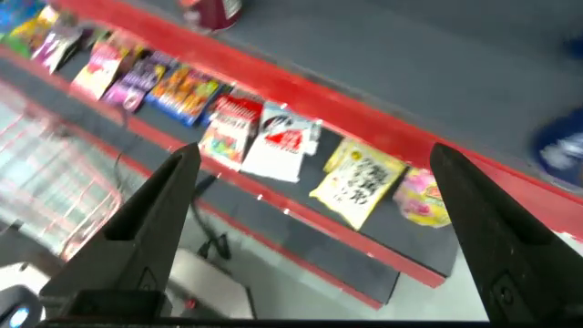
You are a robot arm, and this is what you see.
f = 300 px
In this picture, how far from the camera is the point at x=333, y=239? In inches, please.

Roughly 41.8 inches

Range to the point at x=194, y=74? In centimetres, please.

Roughly 80.0 centimetres

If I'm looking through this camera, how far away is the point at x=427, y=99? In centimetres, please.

Roughly 28.9 centimetres

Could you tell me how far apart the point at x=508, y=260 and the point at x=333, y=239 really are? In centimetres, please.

Roughly 101.6 centimetres

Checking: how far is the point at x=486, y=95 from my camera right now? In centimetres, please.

Roughly 29.3 centimetres

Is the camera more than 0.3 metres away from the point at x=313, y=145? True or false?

True

